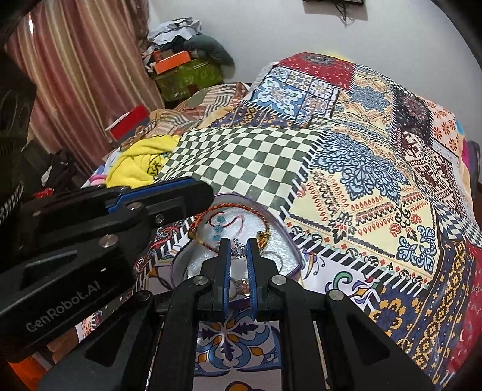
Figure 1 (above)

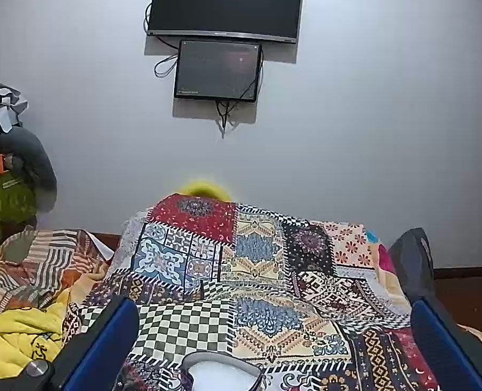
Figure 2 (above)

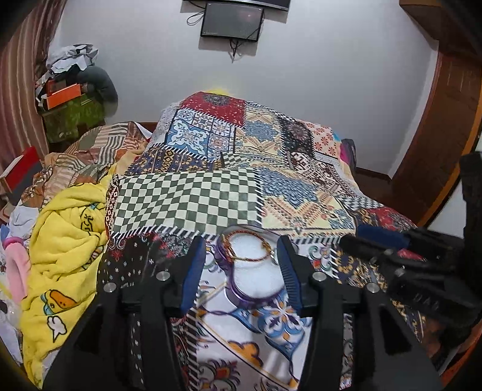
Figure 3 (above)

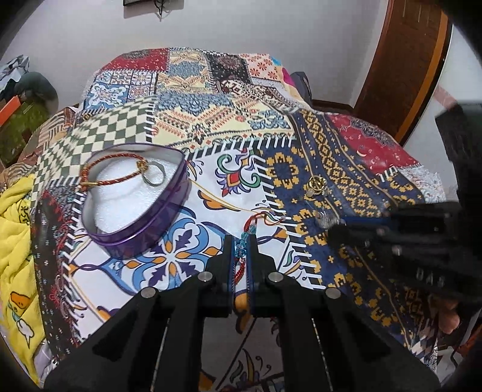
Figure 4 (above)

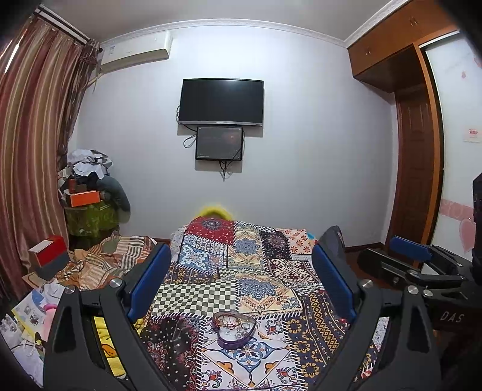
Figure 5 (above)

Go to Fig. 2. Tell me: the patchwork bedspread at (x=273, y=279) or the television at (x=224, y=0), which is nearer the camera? The patchwork bedspread
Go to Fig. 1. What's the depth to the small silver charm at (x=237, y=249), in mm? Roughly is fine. 149 millimeters
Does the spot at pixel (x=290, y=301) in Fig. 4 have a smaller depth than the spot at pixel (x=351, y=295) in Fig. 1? Yes
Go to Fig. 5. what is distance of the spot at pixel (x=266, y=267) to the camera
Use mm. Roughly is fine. 777 millimeters
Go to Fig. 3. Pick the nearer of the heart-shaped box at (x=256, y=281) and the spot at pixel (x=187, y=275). The spot at pixel (x=187, y=275)
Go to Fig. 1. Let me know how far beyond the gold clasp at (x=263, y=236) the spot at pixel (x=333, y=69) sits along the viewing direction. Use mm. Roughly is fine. 269 millimeters
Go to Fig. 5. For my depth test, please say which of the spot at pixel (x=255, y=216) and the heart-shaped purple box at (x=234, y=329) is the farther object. The spot at pixel (x=255, y=216)
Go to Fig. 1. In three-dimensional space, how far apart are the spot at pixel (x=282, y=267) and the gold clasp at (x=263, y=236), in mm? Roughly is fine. 34 millimeters
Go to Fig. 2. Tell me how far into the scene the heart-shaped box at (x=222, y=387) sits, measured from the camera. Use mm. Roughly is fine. 345 millimeters
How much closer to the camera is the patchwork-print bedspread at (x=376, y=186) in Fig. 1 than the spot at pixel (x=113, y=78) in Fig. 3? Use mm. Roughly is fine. 898 millimeters
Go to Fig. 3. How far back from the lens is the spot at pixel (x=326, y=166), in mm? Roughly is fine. 660 millimeters
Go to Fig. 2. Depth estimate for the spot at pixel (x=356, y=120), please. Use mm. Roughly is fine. 1606 millimeters
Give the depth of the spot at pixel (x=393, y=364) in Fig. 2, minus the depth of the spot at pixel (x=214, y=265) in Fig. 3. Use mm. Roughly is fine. 183 millimeters
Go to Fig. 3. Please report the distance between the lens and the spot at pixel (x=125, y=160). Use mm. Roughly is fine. 466 millimeters
